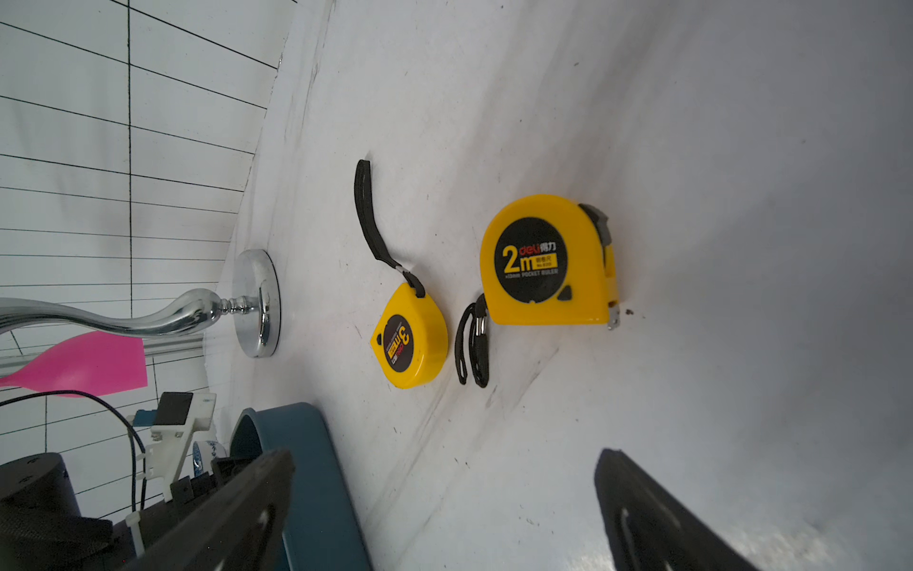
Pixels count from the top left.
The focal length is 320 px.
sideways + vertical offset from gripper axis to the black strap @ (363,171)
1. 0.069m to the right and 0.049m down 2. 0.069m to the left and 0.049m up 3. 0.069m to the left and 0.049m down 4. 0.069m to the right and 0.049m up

2.

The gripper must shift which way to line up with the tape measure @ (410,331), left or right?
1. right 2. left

2.

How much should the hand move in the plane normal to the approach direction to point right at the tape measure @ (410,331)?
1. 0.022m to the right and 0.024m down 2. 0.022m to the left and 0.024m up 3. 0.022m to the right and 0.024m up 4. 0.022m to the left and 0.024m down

4.

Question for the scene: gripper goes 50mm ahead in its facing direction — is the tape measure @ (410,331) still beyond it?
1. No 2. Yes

2.

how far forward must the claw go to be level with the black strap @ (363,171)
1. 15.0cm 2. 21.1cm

2.

